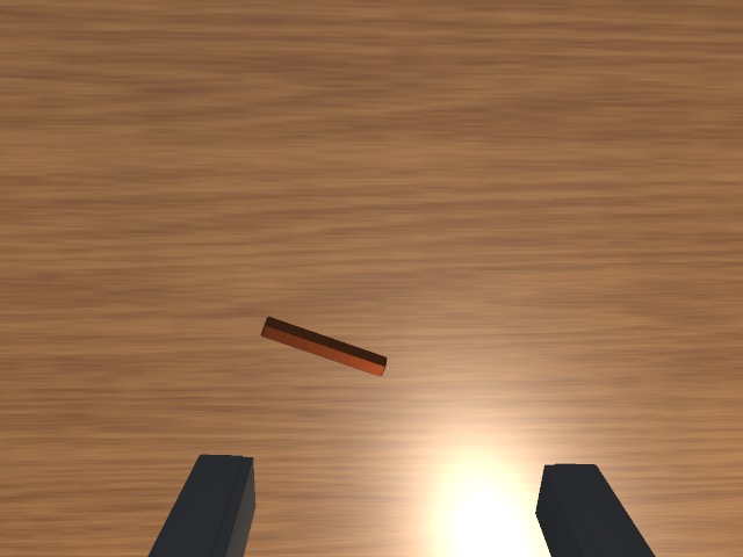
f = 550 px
Could you estimate how far the driver bit at pixel (324,346) is from the fingertips of the gripper? Around 97 mm.
How far should I advance the hand so its fingertips are level with the surface at (240,297)? Around 100 mm.
Could you work out how far sideways the hand has to go to line up with the surface at (26,301)? Left 138 mm.
What does the arm have to do, in the gripper's frame, to bring its fingertips to the surface at (727,46)? Right 117 mm, up 92 mm, forward 108 mm.
How far forward until the jaws are level with the surface at (26,301)? Around 97 mm.
Is the surface at (240,297) leftward or rightward of the gripper? Left.
What's the end-effector-frame vertical offset between the gripper's line and the surface at (240,297)? Up 2 mm.
